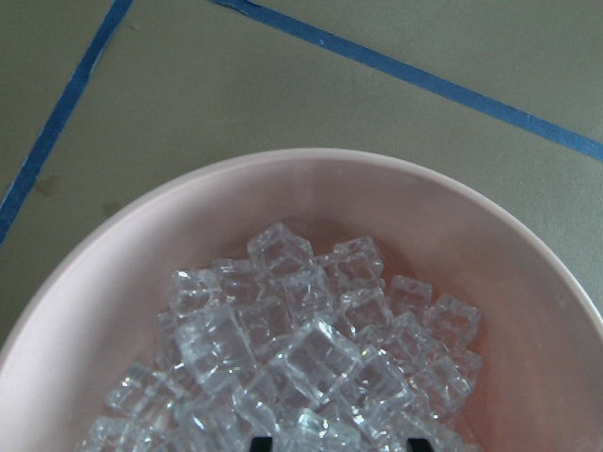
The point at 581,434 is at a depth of 15.1 cm.
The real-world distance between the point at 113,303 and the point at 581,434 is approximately 17.5 cm.
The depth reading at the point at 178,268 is 18.4 cm.
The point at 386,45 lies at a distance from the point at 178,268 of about 17.5 cm.
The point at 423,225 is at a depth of 17.0 cm.
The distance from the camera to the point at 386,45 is 25.5 cm.
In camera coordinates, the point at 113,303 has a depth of 16.5 cm.
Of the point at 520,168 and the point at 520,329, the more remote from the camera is the point at 520,168.
